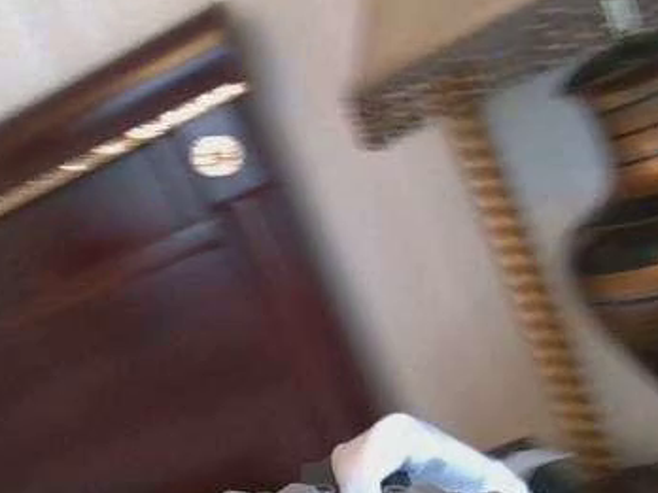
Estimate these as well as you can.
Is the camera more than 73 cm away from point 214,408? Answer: Yes
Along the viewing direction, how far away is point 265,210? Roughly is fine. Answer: 96 cm
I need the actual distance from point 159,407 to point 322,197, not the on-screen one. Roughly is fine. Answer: 36 cm
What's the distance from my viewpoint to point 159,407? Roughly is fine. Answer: 100 cm
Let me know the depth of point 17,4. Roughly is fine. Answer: 104 cm
